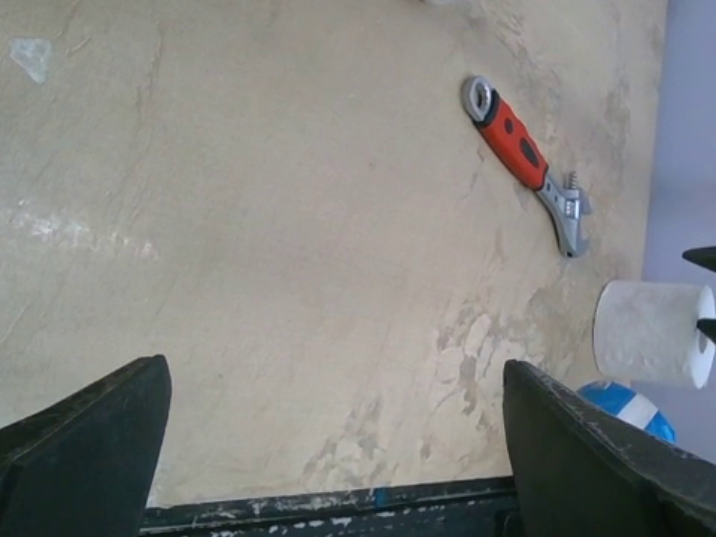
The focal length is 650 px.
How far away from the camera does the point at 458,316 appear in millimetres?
498

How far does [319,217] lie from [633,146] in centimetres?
56.2

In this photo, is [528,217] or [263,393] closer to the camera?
[263,393]

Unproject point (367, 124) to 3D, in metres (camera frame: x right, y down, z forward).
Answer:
(0.006, -0.091, 0.405)

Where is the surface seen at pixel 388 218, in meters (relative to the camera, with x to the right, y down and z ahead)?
(0.020, -0.033, 0.426)

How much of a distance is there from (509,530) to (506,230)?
257 millimetres

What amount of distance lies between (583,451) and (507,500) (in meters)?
0.508

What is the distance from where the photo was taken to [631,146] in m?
0.782

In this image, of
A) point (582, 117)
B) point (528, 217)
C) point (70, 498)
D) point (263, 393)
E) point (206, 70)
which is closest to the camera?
point (70, 498)

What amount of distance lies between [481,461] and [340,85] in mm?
329

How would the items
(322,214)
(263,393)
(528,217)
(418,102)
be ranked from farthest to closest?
(528,217) → (418,102) → (322,214) → (263,393)

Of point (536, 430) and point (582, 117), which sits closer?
point (536, 430)

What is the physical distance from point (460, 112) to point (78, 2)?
29.4 cm

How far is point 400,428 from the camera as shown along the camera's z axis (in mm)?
448

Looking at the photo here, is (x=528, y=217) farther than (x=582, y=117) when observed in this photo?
No

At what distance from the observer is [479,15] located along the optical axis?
1.647 feet

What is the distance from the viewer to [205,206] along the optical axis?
1.039 ft

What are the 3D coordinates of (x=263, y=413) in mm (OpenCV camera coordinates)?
(-51, 79, 351)

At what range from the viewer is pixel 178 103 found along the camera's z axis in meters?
0.302

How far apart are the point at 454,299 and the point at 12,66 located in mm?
337

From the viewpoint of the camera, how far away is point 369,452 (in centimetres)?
42.2

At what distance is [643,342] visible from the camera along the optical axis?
675 mm

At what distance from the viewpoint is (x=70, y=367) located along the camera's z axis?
0.884 ft
